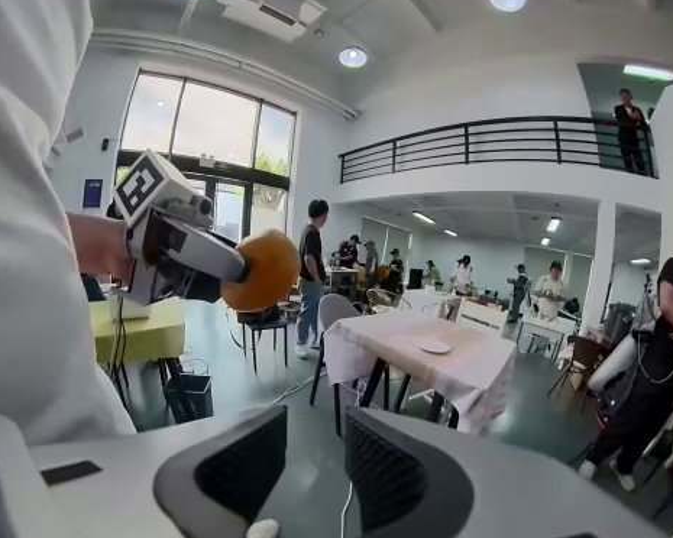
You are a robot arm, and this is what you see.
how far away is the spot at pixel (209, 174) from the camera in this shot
~10.8ft
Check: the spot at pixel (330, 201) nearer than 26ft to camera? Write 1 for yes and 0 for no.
1
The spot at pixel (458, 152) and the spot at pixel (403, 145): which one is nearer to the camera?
The spot at pixel (458, 152)
